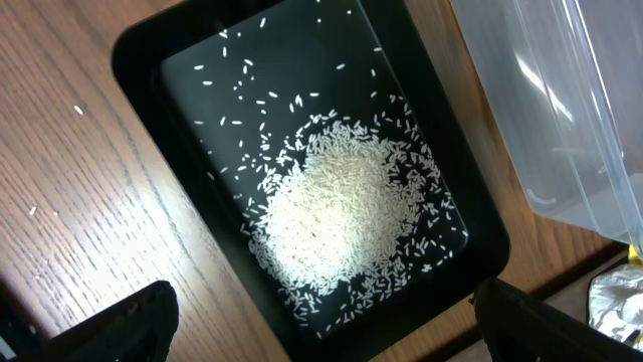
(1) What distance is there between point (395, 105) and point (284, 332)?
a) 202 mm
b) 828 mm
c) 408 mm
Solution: a
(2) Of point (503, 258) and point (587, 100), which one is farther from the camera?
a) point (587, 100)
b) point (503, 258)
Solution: b
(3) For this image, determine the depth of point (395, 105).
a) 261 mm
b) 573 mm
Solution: a
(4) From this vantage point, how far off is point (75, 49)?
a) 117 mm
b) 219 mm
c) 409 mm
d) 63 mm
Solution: b
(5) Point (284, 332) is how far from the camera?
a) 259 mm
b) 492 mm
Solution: a
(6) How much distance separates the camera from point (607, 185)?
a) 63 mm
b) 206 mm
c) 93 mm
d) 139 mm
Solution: b
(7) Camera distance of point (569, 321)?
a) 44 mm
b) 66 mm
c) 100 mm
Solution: b
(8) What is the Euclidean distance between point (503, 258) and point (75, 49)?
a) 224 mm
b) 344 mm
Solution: b
